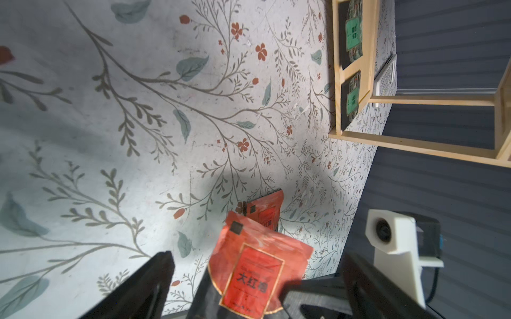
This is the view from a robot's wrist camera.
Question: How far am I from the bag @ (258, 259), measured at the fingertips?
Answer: 61 mm

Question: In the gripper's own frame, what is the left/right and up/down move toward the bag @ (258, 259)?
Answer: right 3 mm, then down 50 mm

